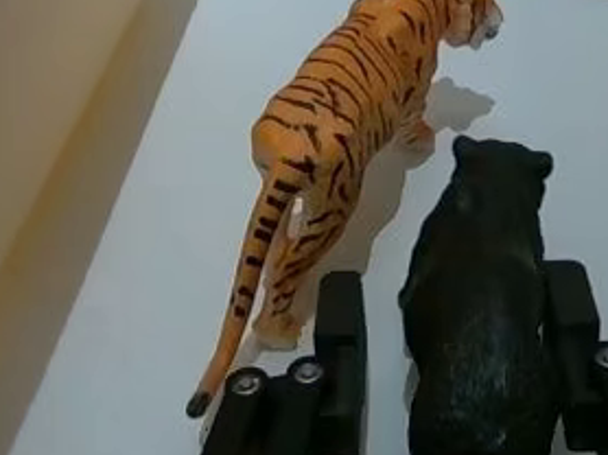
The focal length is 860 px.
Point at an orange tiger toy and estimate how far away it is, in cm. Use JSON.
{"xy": [337, 103], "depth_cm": 17.6}
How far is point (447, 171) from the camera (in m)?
0.239
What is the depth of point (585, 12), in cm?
30.1
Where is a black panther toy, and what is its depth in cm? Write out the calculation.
Location: (477, 283)
Edges: (401, 309), (545, 304)
Apparent size = sqrt((545 - 401)^2 + (309 - 304)^2) = 144 px
True size: about 2.6 cm
Depth = focal length * true size / apparent size = 860 * 2.6 / 144 = 15.5 cm
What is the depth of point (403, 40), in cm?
19.7
